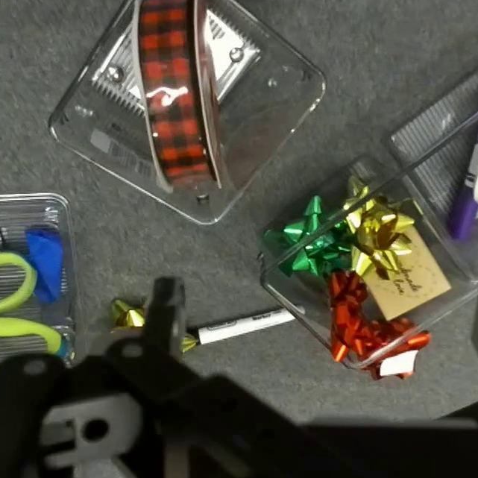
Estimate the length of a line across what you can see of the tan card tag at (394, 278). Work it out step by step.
True size ≈ 5.0 cm
Edges: (371, 292), (432, 256)
Size in pixels = √((432 − 371)² + (292 − 256)²) = 71 px
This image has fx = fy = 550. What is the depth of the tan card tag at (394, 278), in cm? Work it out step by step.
Distance from the camera = focal length × true size / size in pixels = 550 × 5.0 / 71 = 38.7 cm
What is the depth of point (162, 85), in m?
0.230
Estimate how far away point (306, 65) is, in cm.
33.6
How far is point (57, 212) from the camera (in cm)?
36.5
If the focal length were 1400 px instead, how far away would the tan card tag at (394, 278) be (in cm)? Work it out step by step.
Distance from the camera = focal length × true size / size in pixels = 1400 × 5.0 / 71 = 98.6 cm
